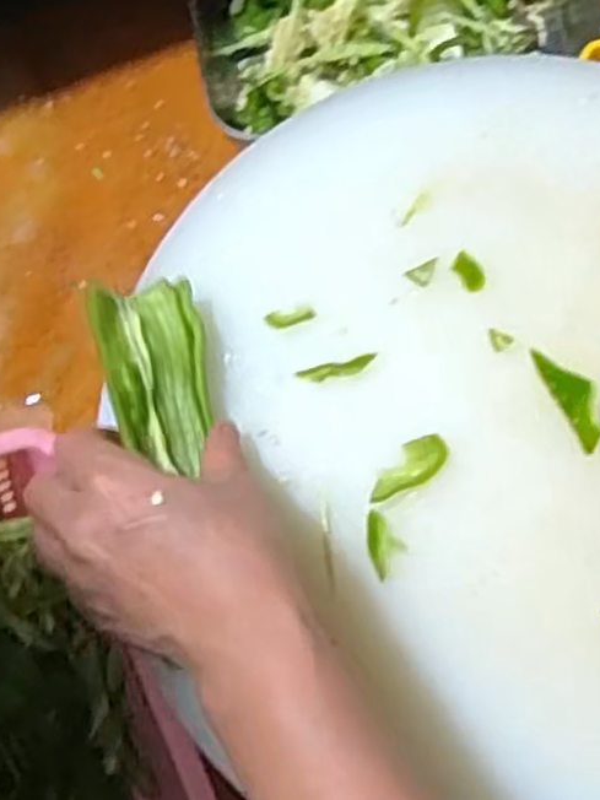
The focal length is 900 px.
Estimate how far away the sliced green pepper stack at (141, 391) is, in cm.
39.9
